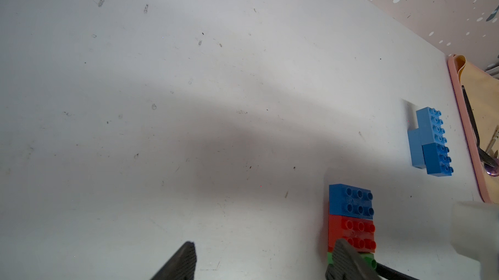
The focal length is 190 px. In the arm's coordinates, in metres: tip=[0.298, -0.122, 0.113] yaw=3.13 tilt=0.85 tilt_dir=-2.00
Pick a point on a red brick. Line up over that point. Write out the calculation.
Red brick: pixel (352, 232)
Spot straight below the gripper: (220, 225)
Error right in the picture ≈ 0.134 m
Error up in the picture ≈ -0.009 m
Picture right, in the arm's axes = (cos(yaw), sin(yaw)) = (cos(3.13), sin(3.13)) = (-1.000, 0.012)
Picture up, in the arm's axes = (-sin(yaw), cos(yaw)) = (-0.012, -1.000)
Move = error right × picture right + error up × picture up = 0.134 × (-1.000, 0.012) + (-0.009) × (-0.012, -1.000) = (-0.134, 0.011) m
Goal = tip + move = (0.298, -0.122) + (-0.134, 0.011) = (0.164, -0.111) m
Distance to move = √((-0.134)² + 0.011²) = 0.134 m
Lined up to begin with (within 0.02 m)? 0.134 ≥ 0.02, so no
